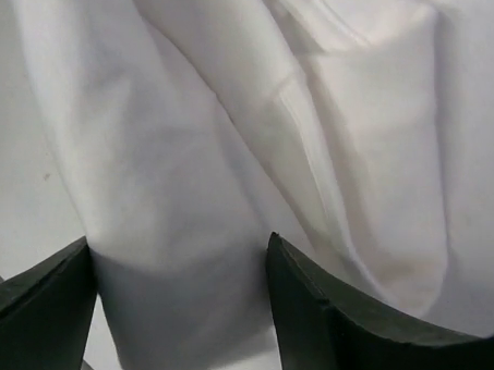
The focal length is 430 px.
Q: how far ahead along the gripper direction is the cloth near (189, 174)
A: 0.8 cm
